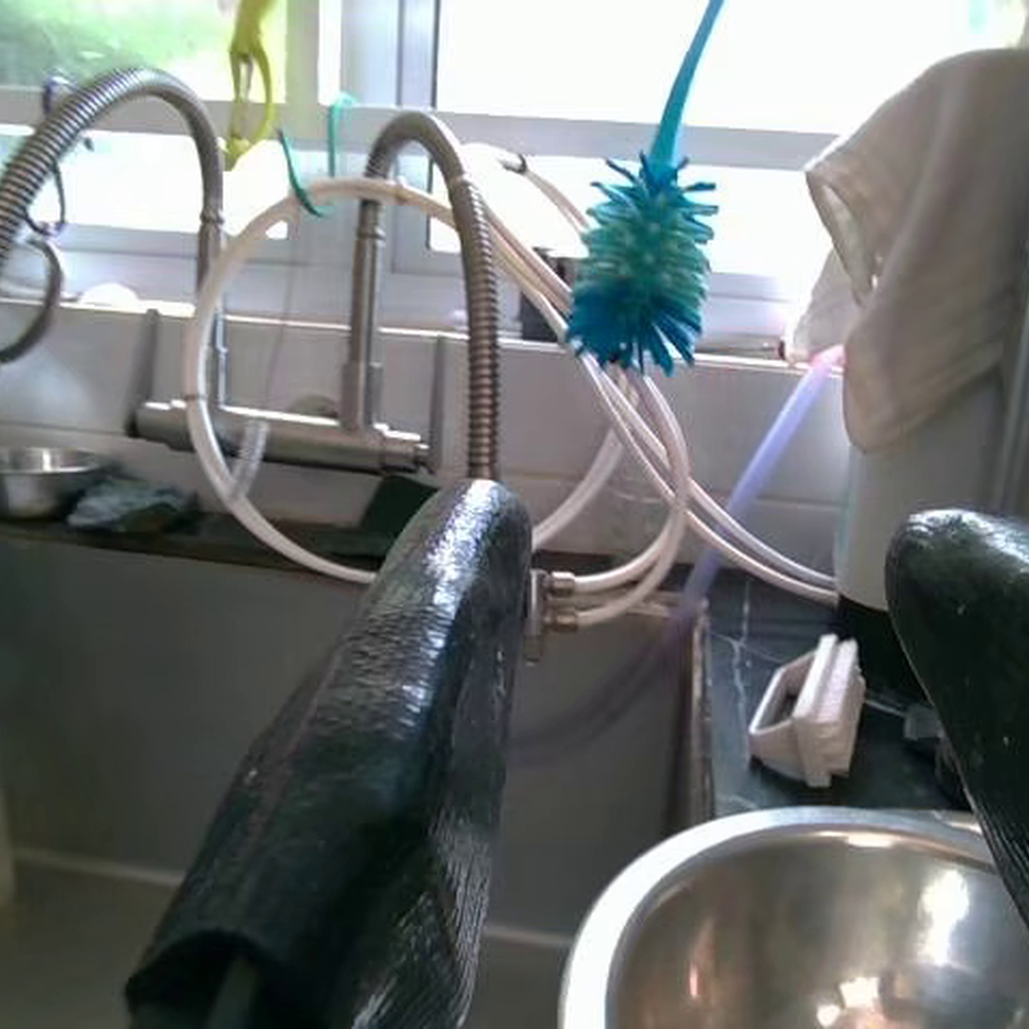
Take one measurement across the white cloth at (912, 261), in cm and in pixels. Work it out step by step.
Real size: about 15.3 cm
Opposite edges: (879, 447), (949, 61)
Apparent size = sqrt((949 - 879)^2 + (447 - 61)^2) = 392 px
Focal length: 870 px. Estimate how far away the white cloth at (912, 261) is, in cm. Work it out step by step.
Distance from the camera = focal length * real size / apparent size = 870 * 15.3 / 392 = 34.0 cm
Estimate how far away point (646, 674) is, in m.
0.467
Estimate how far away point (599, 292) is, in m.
0.354
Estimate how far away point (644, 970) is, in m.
0.147
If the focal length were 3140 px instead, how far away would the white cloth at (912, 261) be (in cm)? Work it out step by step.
Distance from the camera = focal length * real size / apparent size = 3140 * 15.3 / 392 = 122.6 cm
